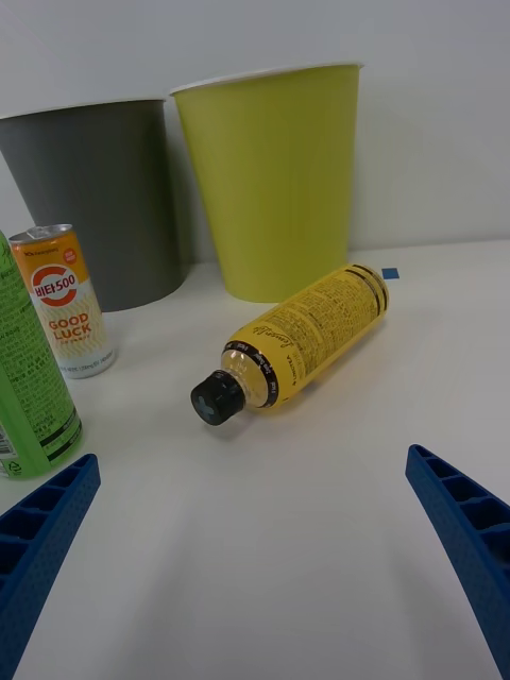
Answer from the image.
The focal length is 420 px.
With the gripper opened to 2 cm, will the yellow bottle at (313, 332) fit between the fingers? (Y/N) N
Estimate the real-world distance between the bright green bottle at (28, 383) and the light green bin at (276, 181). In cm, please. 29.2 cm
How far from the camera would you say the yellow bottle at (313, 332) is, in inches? 12.0 in
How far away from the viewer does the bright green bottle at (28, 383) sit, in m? 0.257 m
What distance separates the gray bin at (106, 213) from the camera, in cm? 46.9 cm
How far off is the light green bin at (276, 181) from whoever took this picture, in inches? 16.3 in
